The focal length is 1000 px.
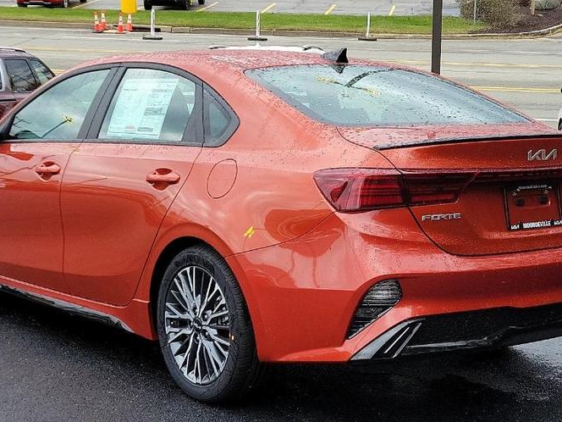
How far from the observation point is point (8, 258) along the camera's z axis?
6.05 meters

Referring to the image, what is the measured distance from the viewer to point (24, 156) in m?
5.90

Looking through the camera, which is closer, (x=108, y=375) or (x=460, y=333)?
(x=460, y=333)

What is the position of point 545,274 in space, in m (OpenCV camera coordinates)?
(1.13, 0.27, 4.28)

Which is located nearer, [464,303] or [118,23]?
[464,303]

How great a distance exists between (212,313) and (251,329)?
0.29 meters

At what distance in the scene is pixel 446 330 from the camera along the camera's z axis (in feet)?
13.4

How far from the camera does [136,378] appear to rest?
5.17m

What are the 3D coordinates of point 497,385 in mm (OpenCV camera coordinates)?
(1092, 882, 5045)

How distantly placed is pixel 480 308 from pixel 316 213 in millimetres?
784

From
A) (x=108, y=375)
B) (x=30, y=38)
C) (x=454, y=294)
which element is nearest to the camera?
(x=454, y=294)

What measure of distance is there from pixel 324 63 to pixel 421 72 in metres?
0.70

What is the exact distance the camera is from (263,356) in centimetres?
436

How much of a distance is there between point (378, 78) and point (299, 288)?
160 centimetres

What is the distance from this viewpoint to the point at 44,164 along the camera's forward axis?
18.6 ft

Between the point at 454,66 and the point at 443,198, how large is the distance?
73.4ft

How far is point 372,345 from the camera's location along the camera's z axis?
4.03 m

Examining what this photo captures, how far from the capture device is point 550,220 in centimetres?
440

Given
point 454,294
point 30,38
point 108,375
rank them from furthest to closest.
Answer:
point 30,38, point 108,375, point 454,294

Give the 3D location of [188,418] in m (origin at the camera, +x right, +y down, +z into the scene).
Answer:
(-0.42, 0.95, 4.58)

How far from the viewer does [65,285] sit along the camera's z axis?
5614mm

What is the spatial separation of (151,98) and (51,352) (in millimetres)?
1557

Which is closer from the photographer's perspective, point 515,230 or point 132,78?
point 515,230
